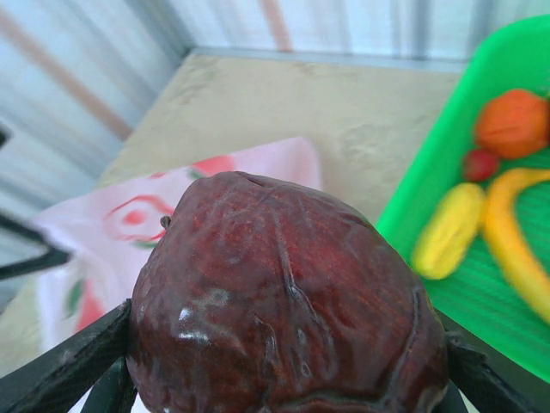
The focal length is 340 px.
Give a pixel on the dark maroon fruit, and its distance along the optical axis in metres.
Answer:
(284, 301), 0.069 metres

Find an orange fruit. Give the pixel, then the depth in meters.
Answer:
[513, 123], 0.360 meters

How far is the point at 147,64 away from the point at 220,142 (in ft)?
1.12

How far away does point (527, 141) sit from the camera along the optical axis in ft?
1.18

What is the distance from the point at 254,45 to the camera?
0.72m

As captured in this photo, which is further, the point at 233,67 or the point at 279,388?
the point at 233,67

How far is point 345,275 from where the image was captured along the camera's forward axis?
7.2 cm

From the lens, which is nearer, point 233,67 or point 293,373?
point 293,373

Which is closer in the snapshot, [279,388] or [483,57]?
[279,388]

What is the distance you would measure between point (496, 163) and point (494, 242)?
100mm

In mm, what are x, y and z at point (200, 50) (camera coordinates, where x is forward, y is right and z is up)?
(801, -172, 366)

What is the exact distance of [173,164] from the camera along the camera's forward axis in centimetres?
62.8

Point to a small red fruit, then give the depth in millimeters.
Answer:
[481, 163], 386 millimeters

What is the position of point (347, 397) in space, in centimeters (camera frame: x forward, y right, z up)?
(6.2, 1.4, -3.5)

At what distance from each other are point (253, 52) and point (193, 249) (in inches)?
28.71

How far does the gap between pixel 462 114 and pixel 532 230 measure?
144 mm

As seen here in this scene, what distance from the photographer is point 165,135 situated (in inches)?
26.72

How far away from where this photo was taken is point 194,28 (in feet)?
2.53

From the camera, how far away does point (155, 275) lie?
80mm

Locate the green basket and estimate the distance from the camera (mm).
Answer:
(425, 194), 357 mm

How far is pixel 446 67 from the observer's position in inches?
20.59
